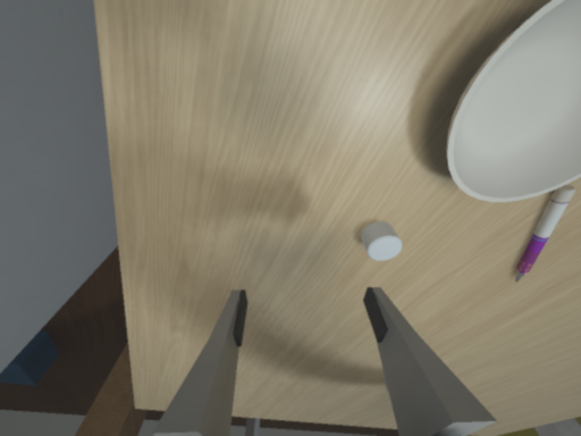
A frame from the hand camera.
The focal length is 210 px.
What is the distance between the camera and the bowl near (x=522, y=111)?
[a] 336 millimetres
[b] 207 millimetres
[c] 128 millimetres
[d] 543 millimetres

[c] 128 millimetres

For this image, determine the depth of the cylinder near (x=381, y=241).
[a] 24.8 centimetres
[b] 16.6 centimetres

[b] 16.6 centimetres

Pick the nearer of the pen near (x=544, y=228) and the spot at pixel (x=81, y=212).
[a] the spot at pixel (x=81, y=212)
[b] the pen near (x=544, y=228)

[b] the pen near (x=544, y=228)

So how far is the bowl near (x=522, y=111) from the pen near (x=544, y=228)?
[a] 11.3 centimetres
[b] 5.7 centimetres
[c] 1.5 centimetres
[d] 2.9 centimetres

[a] 11.3 centimetres

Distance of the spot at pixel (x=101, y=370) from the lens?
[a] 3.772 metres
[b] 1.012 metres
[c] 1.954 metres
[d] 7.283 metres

[c] 1.954 metres

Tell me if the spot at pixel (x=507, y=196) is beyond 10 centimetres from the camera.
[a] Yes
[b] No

[a] Yes

